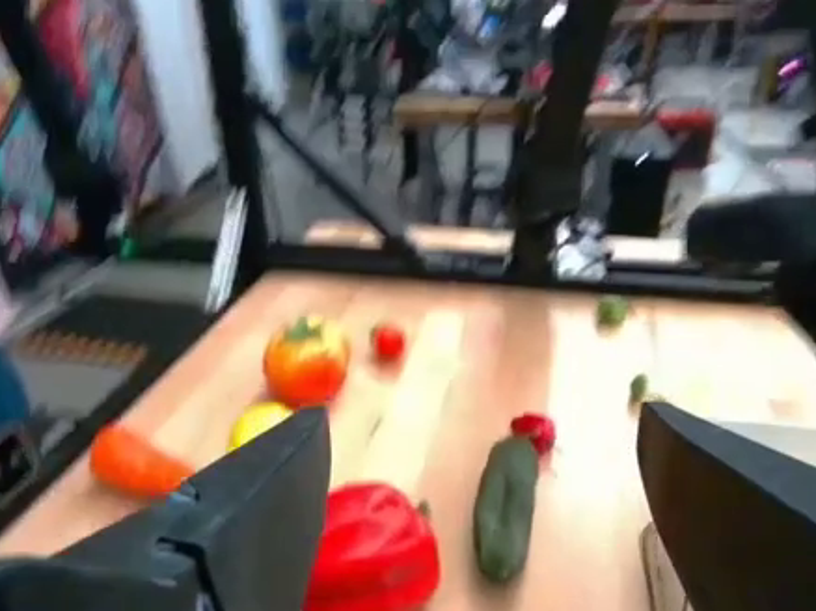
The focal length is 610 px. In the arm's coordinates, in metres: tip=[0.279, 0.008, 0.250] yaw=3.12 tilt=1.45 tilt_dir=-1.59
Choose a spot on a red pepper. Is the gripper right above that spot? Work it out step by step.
Red pepper: pixel (375, 574)
Where the gripper would land: below the picture
Error right in the picture: about -0.032 m
Error up in the picture: about 0.144 m
Picture right, in the arm's axes = (cos(yaw), sin(yaw)) = (cos(3.12), sin(3.12)) = (-1.000, 0.022)
Picture up, in the arm's axes = (-sin(yaw), cos(yaw)) = (-0.022, -1.000)
Move = error right * picture right + error up * picture up = -0.032 * (-1.000, 0.022) + 0.144 * (-0.022, -1.000) = (0.029, -0.145) m
Target = tip + move = (0.279, 0.008) + (0.029, -0.145) = (0.308, -0.137) m
Distance to move = sqrt(0.029^2 + (-0.145)^2) = 0.148 m
Lined up (within 0.02 m)? 0.148 >= 0.02, so no
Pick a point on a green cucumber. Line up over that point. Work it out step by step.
Green cucumber: pixel (503, 509)
Where the gripper would land: below the picture
Error right in the picture: about 0.046 m
Error up in the picture: about 0.210 m
Picture right, in the arm's axes = (cos(yaw), sin(yaw)) = (cos(3.12), sin(3.12)) = (-1.000, 0.022)
Picture up, in the arm's axes = (-sin(yaw), cos(yaw)) = (-0.022, -1.000)
Move = error right * picture right + error up * picture up = 0.046 * (-1.000, 0.022) + 0.210 * (-0.022, -1.000) = (-0.051, -0.209) m
Target = tip + move = (0.279, 0.008) + (-0.051, -0.209) = (0.228, -0.201) m
Distance to move = sqrt((-0.051)^2 + (-0.209)^2) = 0.215 m
Lined up to begin with (within 0.02 m)? 0.215 >= 0.02, so no
